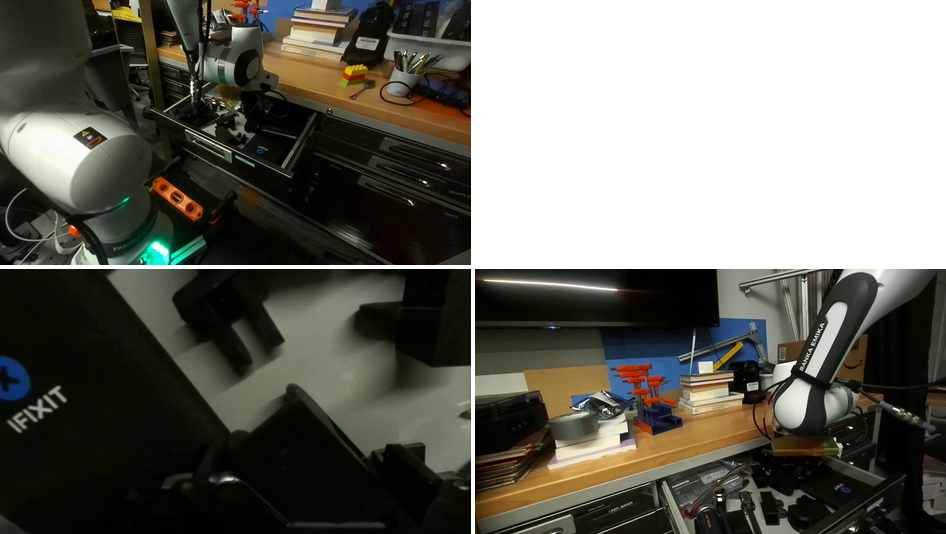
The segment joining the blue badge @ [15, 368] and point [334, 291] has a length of 0.160 meters.
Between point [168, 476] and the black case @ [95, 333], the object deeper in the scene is point [168, 476].
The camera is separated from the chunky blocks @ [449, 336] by 0.135 meters.
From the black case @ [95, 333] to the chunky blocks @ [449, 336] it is 0.158 meters.
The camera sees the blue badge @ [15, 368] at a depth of 0.146 meters.
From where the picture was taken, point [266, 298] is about 0.164 meters away.
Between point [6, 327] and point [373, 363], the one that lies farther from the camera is point [373, 363].
